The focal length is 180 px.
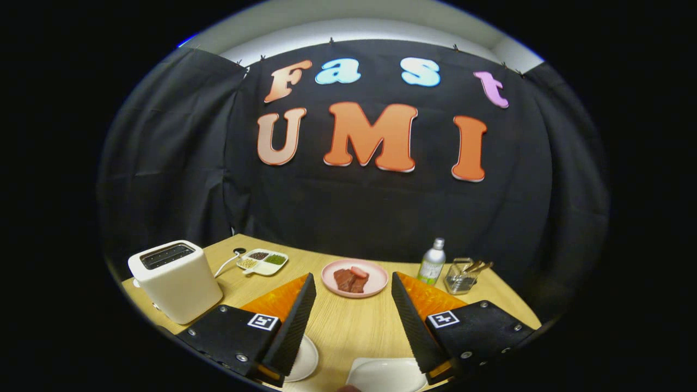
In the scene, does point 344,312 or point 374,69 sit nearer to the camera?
point 344,312

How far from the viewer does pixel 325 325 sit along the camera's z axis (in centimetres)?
29.3

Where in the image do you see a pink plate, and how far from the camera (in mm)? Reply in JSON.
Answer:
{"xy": [379, 279], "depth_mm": 489}

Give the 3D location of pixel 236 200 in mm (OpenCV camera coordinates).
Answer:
(-722, -21, 929)

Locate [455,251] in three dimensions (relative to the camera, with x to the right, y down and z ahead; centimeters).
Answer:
(44.6, 24.3, 66.7)

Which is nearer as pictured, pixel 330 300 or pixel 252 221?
pixel 330 300

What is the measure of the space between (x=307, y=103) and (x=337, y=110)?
0.182 m

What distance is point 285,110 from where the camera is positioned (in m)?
0.762

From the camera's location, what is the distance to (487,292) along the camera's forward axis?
367 millimetres

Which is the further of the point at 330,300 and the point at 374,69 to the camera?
the point at 374,69

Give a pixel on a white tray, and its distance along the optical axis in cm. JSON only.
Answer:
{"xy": [263, 261], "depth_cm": 51.3}

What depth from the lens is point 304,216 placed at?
807 mm

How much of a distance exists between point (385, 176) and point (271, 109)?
75.3 cm

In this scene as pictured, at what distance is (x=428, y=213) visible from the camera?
2.206 ft

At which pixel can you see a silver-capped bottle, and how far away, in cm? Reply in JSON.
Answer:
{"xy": [432, 262], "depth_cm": 38.7}

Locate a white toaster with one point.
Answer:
(175, 280)

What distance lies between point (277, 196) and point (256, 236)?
365 mm

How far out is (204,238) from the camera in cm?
77.6

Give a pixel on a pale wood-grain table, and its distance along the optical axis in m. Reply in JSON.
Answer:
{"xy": [337, 326], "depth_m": 0.290}

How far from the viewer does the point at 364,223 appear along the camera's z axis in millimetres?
736

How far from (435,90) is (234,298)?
113.7 centimetres

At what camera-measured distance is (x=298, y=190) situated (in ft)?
2.612
